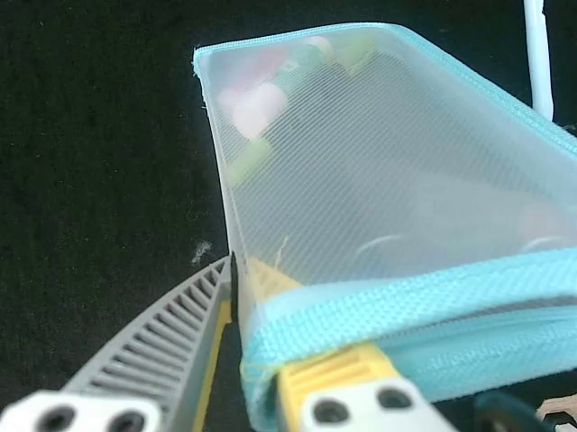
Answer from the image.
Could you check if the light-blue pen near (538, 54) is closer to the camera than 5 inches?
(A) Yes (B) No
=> (B)
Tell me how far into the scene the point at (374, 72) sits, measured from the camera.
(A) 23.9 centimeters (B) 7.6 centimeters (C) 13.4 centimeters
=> (A)
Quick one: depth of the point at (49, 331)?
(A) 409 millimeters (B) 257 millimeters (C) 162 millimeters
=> (B)
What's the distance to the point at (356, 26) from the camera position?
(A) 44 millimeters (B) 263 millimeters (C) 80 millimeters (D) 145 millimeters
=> (B)
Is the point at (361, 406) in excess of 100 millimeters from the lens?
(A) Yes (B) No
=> (B)
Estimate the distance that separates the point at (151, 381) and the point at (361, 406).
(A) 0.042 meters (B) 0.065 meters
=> (A)
